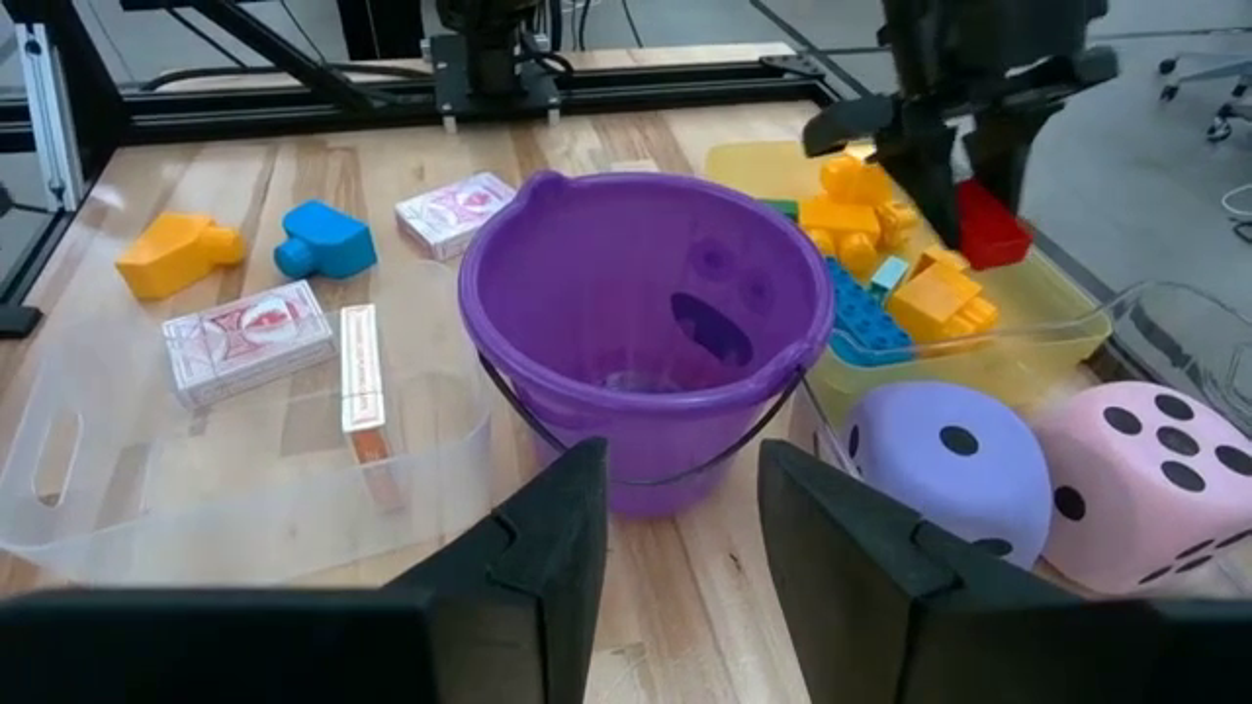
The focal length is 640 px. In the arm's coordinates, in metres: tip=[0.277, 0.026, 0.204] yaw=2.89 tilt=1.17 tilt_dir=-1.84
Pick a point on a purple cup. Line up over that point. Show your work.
Purple cup: pixel (646, 311)
Going straight down, the gripper lands: below the picture
Offset right in the picture ≈ 0.007 m
Offset up in the picture ≈ 0.232 m
Picture right, in the arm's axes = (cos(yaw), sin(yaw)) = (cos(2.89), sin(2.89)) = (-0.969, 0.249)
Picture up, in the arm's axes = (-sin(yaw), cos(yaw)) = (-0.249, -0.969)
Move = offset right × picture right + offset up × picture up = 0.007 × (-0.969, 0.249) + 0.232 × (-0.249, -0.969) = (-0.065, -0.223) m
New position = tip + move = (0.277, 0.026) + (-0.065, -0.223) = (0.212, -0.197) m
Length of the move = √((-0.065)² + (-0.223)²) = 0.232 m
Lined up before moving (within 0.02 m)? 0.232 ≥ 0.02, so no
